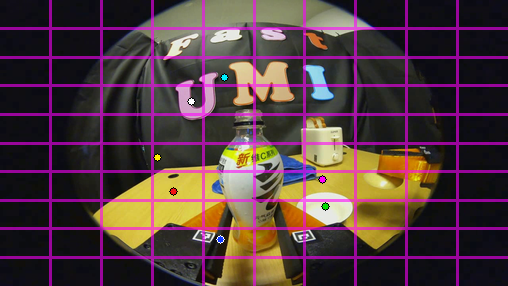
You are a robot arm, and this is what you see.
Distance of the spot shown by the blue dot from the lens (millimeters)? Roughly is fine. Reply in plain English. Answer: The spot shown by the blue dot sits about 63 millimetres away.
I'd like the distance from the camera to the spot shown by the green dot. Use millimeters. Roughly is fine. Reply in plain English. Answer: 184 millimetres or so.
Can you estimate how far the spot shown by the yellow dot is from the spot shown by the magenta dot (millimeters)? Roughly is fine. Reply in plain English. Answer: About 851 millimetres.
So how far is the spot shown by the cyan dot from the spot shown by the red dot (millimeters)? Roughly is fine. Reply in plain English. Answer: That's roughly 681 millimetres.
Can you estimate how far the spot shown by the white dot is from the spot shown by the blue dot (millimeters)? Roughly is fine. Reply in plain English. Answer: Best guess: 756 millimetres.
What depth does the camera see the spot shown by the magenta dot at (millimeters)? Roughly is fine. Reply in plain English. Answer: About 337 millimetres from the camera.
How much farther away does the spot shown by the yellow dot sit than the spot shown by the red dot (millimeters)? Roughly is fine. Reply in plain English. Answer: 284 millimetres more distance.
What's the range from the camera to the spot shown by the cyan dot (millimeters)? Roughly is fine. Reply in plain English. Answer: Maybe 616 millimetres.
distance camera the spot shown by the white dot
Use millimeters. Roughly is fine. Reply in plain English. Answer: It's roughly 632 millimetres from the lens.
